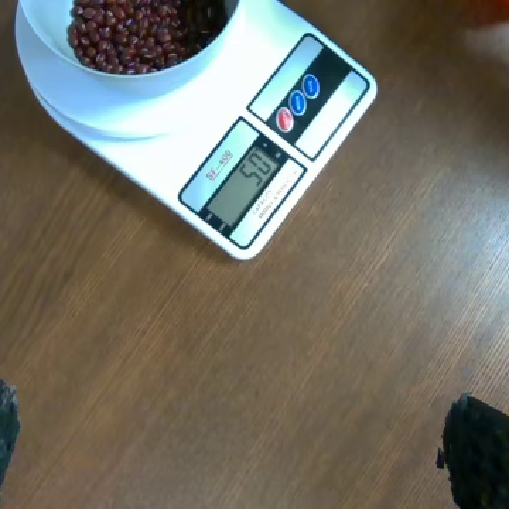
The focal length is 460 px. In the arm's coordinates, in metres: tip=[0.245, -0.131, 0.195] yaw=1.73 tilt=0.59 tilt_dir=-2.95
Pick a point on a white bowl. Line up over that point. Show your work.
White bowl: at (129, 82)
Spot straight below the gripper: (242, 349)
Offset right in the picture ~ -0.061 m
Offset up in the picture ~ 0.143 m
Picture right, in the arm's axes = (cos(yaw), sin(yaw)) = (cos(1.73), sin(1.73)) = (-0.159, 0.987)
Picture up, in the arm's axes = (-sin(yaw), cos(yaw)) = (-0.987, -0.159)
Move = offset right * picture right + offset up * picture up = -0.061 * (-0.159, 0.987) + 0.143 * (-0.987, -0.159) = (-0.131, -0.083) m
Goal = tip + move = (0.245, -0.131) + (-0.131, -0.083) = (0.114, -0.214) m
Distance to move = sqrt((-0.131)**2 + (-0.083)**2) = 0.155 m
Lined up already (within 0.02 m)? 0.155 >= 0.02, so no
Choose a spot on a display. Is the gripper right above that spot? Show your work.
Display: at (255, 171)
Spot straight below the gripper: (242, 349)
Offset right in the picture ~ 0.007 m
Offset up in the picture ~ 0.113 m
Picture right, in the arm's axes = (cos(yaw), sin(yaw)) = (cos(1.73), sin(1.73)) = (-0.159, 0.987)
Picture up, in the arm's axes = (-sin(yaw), cos(yaw)) = (-0.987, -0.159)
Move = offset right * picture right + offset up * picture up = 0.007 * (-0.159, 0.987) + 0.113 * (-0.987, -0.159) = (-0.113, -0.011) m
Goal = tip + move = (0.245, -0.131) + (-0.113, -0.011) = (0.132, -0.142) m
Distance to move = sqrt((-0.113)**2 + (-0.011)**2) = 0.114 m
Lined up (within 0.02 m)? 0.114 >= 0.02, so no
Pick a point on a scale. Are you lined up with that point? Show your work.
Scale: at (226, 143)
Spot straight below the gripper: (242, 349)
Offset right in the picture ~ -0.011 m
Offset up in the picture ~ 0.130 m
Picture right, in the arm's axes = (cos(yaw), sin(yaw)) = (cos(1.73), sin(1.73)) = (-0.159, 0.987)
Picture up, in the arm's axes = (-sin(yaw), cos(yaw)) = (-0.987, -0.159)
Move = offset right * picture right + offset up * picture up = -0.011 * (-0.159, 0.987) + 0.130 * (-0.987, -0.159) = (-0.127, -0.032) m
Goal = tip + move = (0.245, -0.131) + (-0.127, -0.032) = (0.118, -0.163) m
Distance to move = sqrt((-0.127)**2 + (-0.032)**2) = 0.131 m
Lined up (within 0.02 m)? 0.131 >= 0.02, so no
